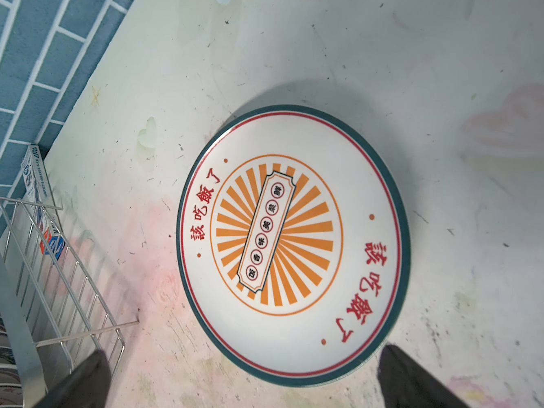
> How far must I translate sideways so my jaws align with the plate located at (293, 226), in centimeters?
right 3.9 cm
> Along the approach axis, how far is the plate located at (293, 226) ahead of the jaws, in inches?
4.1 in
